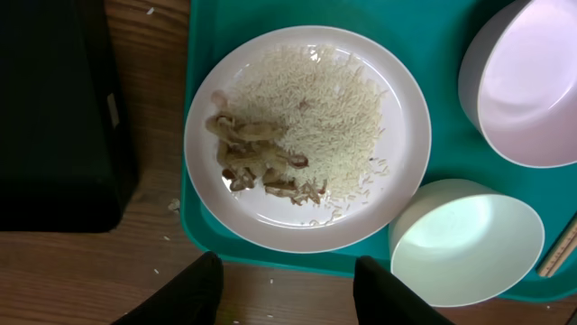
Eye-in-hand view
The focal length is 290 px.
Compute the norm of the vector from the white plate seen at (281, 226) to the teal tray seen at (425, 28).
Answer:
They're about 19.4 cm apart.
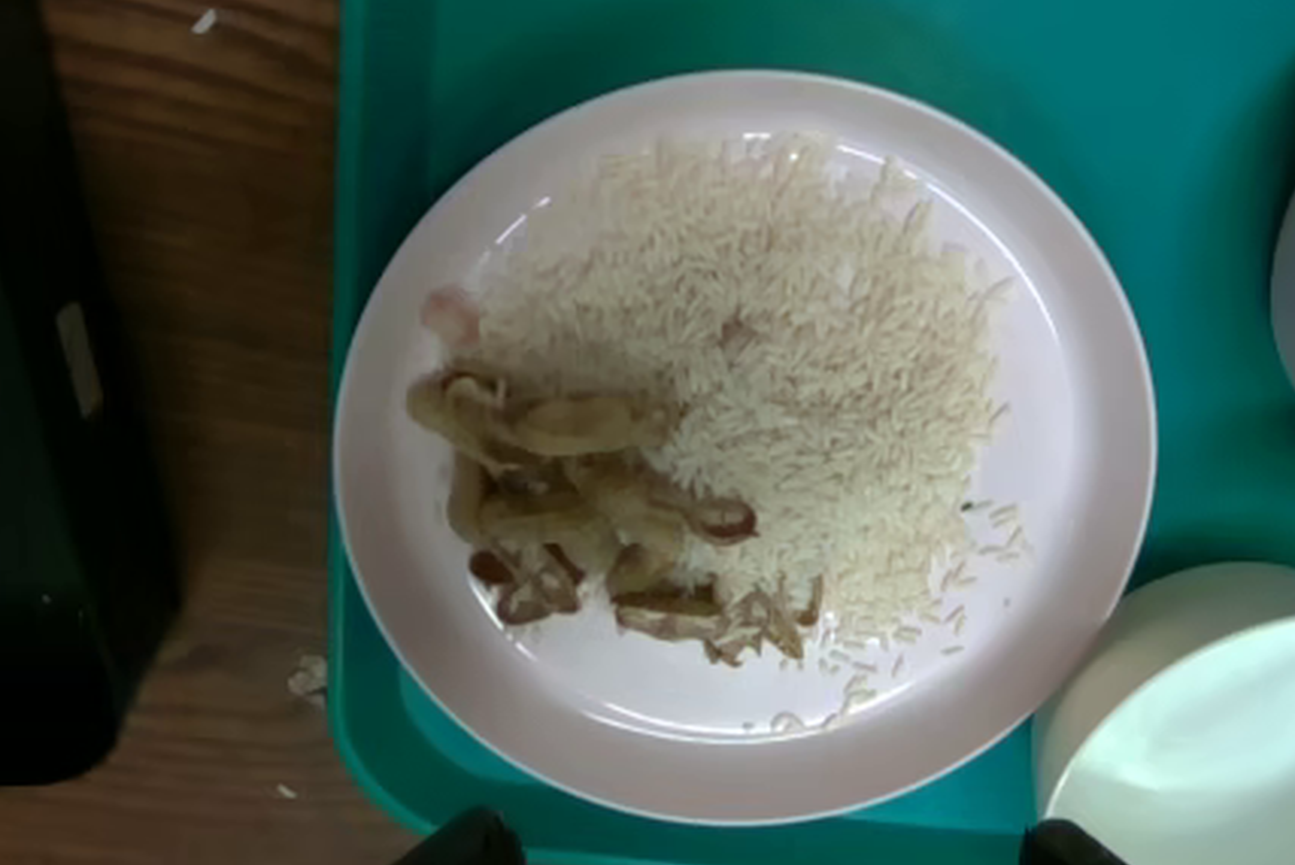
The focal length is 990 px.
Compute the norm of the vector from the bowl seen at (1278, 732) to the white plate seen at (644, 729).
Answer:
They're about 18.3 cm apart.
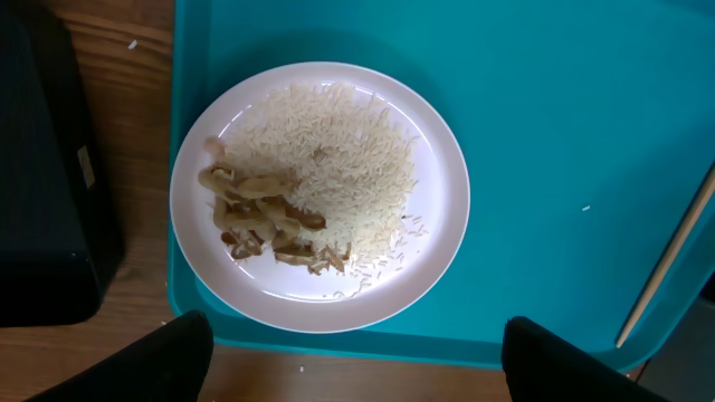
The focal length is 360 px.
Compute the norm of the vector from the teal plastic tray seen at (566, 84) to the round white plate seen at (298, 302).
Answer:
They're about 23.4 cm apart.
